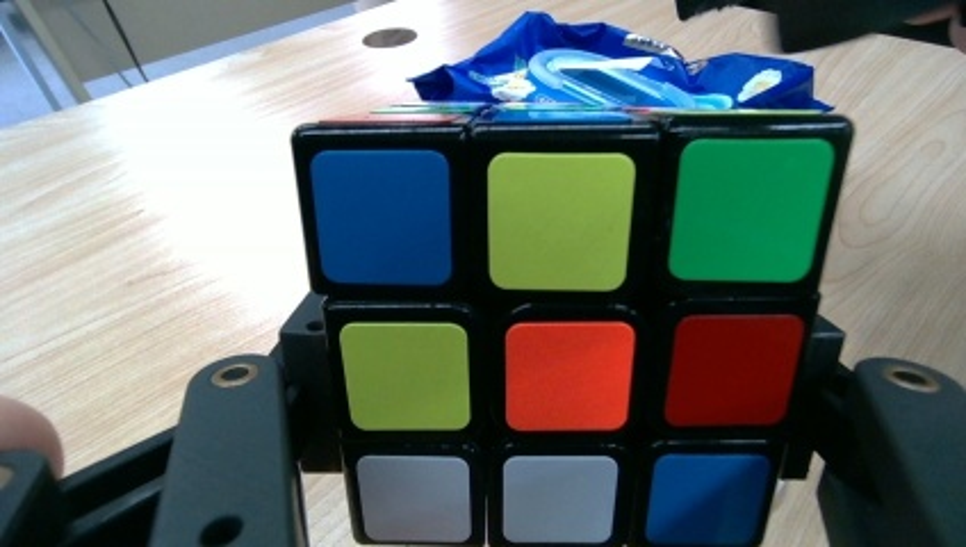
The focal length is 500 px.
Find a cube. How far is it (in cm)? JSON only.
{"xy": [566, 331], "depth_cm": 6.7}
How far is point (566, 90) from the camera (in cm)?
26.3
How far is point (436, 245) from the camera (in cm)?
6.4
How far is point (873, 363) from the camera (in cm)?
7.0
